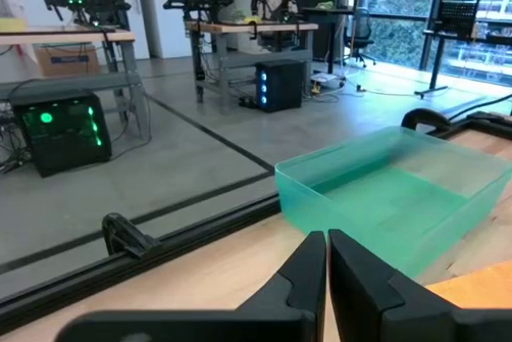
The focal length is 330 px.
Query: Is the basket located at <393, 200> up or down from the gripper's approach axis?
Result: Move the gripper down.
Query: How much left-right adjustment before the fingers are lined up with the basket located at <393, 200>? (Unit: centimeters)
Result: 12.5 centimeters right, roughly.
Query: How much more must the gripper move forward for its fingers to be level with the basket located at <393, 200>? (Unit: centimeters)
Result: About 32.4 centimeters along the axis.
